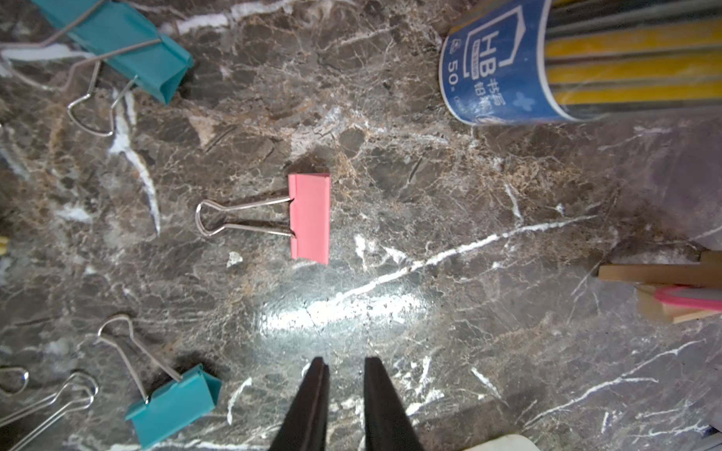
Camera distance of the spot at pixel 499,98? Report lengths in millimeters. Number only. 136
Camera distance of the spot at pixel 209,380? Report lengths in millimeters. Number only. 173
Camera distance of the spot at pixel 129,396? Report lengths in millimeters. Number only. 167
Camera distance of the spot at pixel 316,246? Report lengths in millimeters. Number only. 171
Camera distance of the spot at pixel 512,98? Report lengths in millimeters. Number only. 130
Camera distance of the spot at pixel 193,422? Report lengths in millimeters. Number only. 187
